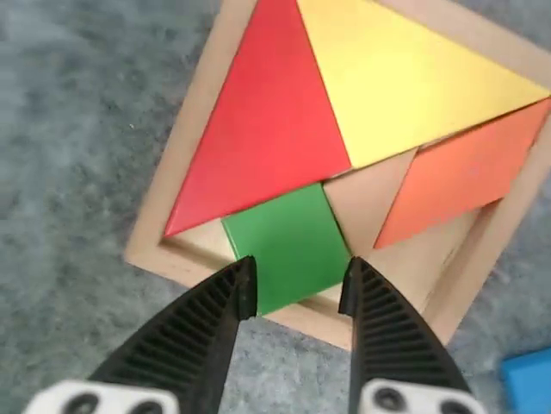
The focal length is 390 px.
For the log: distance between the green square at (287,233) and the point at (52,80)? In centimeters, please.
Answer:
9.7
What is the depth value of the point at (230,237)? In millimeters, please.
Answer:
137
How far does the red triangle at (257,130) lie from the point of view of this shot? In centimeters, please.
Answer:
13.1
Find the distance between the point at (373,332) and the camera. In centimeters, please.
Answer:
9.4
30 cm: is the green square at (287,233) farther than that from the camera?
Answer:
No
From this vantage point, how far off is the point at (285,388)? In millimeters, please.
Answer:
163
